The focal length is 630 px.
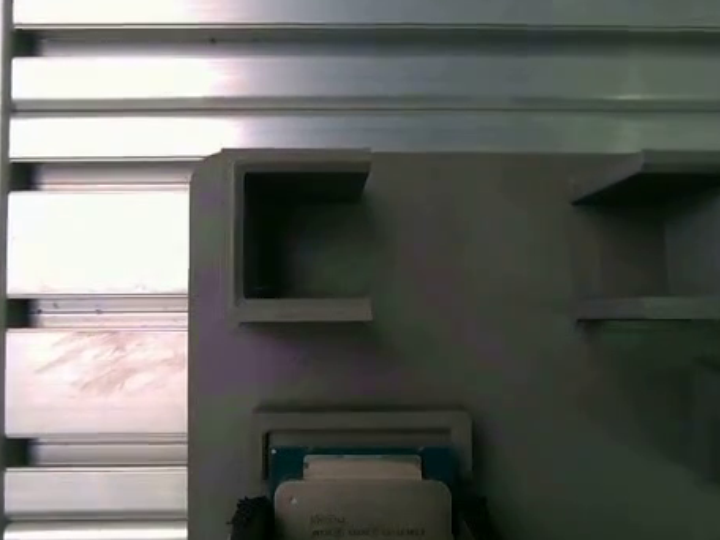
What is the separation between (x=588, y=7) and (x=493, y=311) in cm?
9.7

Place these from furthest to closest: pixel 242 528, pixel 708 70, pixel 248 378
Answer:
pixel 708 70 > pixel 248 378 > pixel 242 528

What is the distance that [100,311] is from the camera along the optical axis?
17.7cm

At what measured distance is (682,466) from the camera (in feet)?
0.588

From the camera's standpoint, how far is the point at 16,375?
173 millimetres

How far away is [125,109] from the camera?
0.183 meters

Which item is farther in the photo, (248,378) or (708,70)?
(708,70)

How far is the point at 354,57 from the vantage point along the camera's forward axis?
18.7 cm

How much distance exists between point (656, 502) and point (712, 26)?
14.2cm

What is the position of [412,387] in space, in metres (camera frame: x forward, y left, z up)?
(0.175, -0.015, -0.033)

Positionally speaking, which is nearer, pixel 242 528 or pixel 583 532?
pixel 242 528

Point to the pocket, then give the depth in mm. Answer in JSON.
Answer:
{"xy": [365, 431], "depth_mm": 162}

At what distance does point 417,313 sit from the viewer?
17.7 centimetres

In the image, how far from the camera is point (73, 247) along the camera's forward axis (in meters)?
0.177

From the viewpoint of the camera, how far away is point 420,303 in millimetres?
177

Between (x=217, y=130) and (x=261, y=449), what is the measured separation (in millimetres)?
92

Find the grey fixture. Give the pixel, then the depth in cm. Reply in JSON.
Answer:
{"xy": [531, 348], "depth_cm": 17.8}

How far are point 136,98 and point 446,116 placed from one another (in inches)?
3.62

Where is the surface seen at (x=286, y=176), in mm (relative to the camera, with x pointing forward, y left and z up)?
(145, 17, 22)
